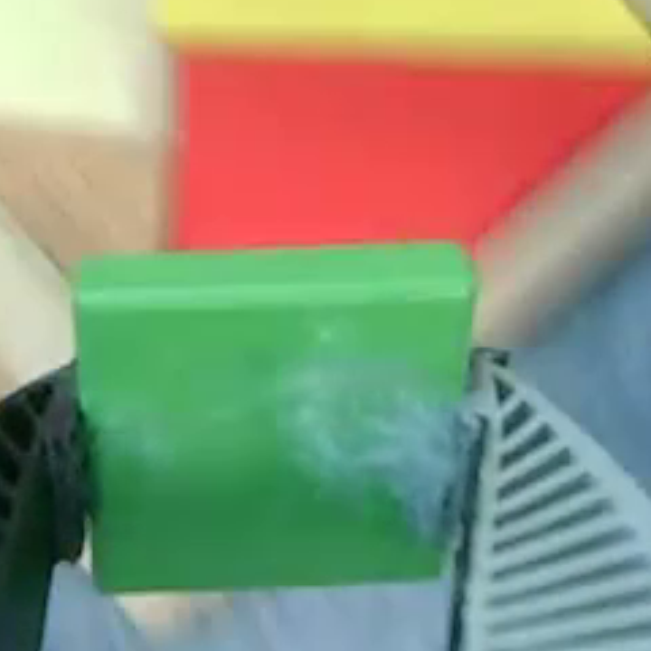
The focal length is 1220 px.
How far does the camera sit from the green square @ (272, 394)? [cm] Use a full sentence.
Relative to the camera, the green square @ (272, 394) sits at a depth of 11.5 centimeters.
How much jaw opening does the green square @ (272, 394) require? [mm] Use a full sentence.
The estimated width of the green square @ (272, 394) is 35 millimeters.
